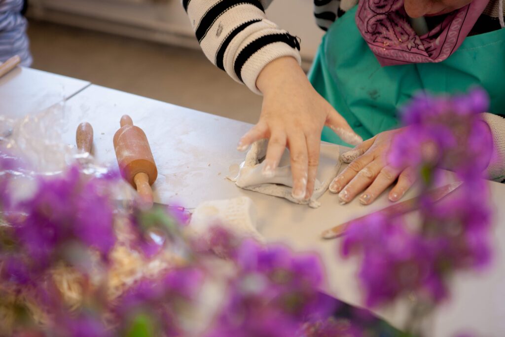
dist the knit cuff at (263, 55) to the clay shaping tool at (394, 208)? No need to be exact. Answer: Around 24 centimeters.
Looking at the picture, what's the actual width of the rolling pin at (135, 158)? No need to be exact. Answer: Around 4 centimeters.
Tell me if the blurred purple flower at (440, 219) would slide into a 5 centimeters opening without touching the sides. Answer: Nope.
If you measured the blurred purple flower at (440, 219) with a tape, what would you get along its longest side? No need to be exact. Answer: Around 13 centimeters.
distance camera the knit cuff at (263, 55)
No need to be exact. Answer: Around 84 centimeters.
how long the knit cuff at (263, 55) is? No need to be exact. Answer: Around 8 centimeters.
